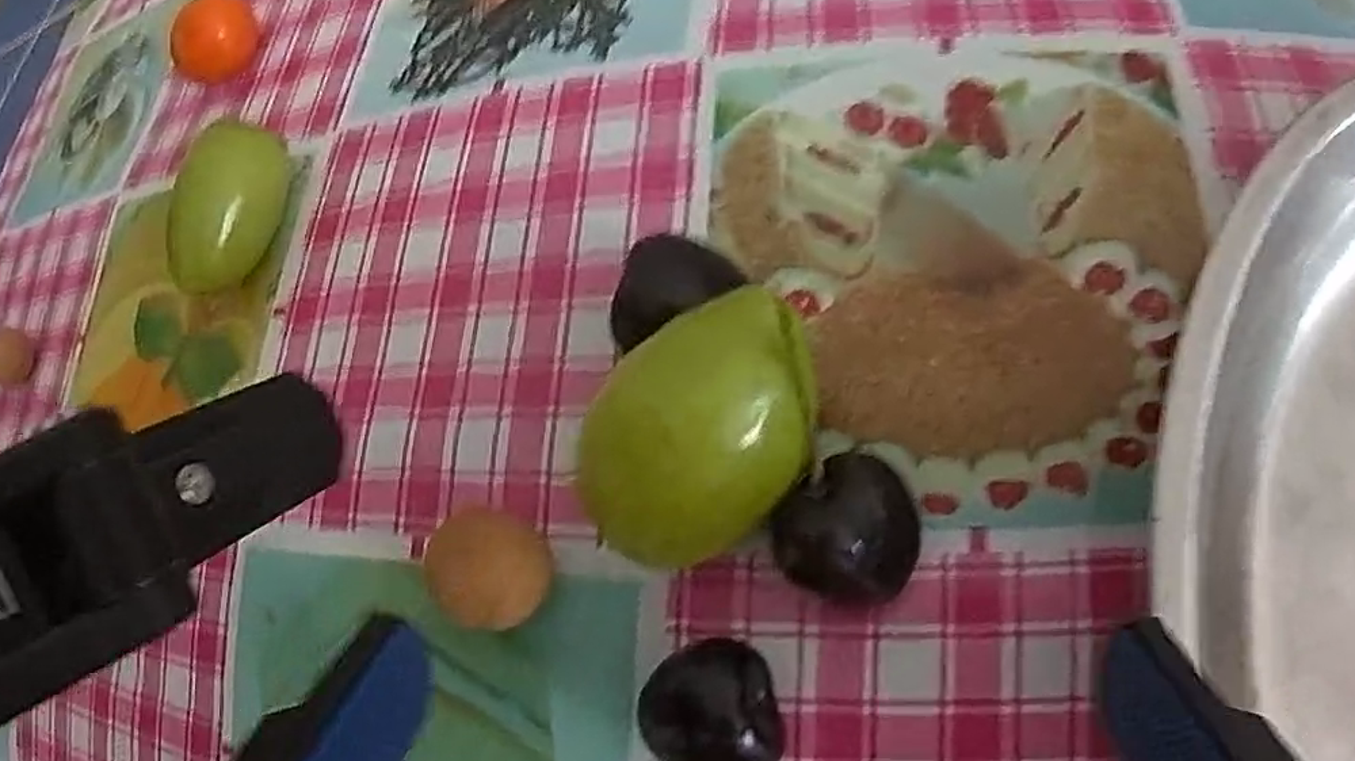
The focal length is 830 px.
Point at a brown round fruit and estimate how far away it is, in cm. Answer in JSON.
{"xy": [485, 562], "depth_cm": 15.3}
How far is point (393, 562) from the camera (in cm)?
17.8
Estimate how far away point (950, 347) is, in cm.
16.8
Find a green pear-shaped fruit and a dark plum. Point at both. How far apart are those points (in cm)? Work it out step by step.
Green pear-shaped fruit: at (695, 433), depth ≈ 13.6 cm
Dark plum: at (710, 722), depth ≈ 13.4 cm
Gap across the image ≈ 5.0 cm
Depth gap = 13.6 - 13.4 = 0.2 cm
Distance = √(gap across the image² + depth gap²) = √(5.0² + 0.2²) = 5.0 cm
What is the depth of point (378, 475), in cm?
18.6
